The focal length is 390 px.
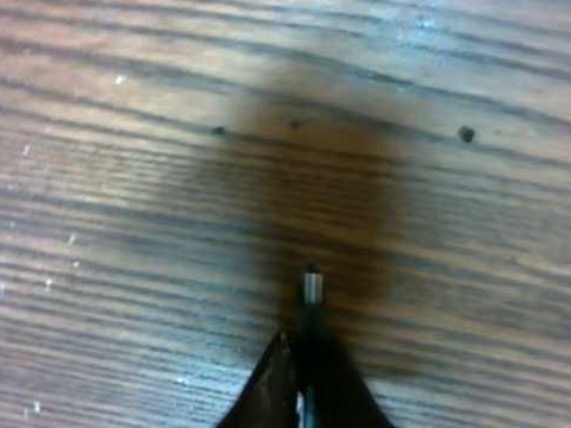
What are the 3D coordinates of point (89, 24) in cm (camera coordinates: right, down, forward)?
(-4.4, -4.3, 9.0)

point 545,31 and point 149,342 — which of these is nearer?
point 545,31

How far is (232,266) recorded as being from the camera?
0.097 meters

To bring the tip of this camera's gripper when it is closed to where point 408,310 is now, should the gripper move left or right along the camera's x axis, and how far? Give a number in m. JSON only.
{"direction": "right", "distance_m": 0.023}

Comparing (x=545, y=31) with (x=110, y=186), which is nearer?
(x=545, y=31)

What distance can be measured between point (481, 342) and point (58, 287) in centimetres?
10.9

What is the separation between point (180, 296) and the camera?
0.100 metres

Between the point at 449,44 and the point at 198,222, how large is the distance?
70mm

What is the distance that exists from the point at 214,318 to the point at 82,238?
3.9 centimetres

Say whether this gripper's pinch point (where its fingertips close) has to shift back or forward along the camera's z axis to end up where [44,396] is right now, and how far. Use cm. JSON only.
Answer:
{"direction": "forward", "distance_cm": 1.7}

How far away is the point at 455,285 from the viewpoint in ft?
0.295

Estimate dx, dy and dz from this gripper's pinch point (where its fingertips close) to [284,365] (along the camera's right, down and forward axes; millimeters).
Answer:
(-8, -5, -20)

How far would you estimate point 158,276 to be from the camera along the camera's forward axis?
3.94 inches

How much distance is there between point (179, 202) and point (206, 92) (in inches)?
1.06

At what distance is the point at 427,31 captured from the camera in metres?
0.080

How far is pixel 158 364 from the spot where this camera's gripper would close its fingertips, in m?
0.043

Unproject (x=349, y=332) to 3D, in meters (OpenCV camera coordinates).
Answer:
(0.016, 0.030, 0.096)

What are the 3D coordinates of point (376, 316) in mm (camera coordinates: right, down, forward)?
(23, 25, 94)

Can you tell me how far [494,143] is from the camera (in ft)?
0.270

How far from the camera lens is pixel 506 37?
78mm

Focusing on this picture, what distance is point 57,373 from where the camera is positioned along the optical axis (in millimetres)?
110

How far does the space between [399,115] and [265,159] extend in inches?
1.25

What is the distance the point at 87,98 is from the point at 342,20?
0.061m

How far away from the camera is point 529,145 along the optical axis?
3.21 inches

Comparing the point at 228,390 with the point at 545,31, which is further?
the point at 228,390
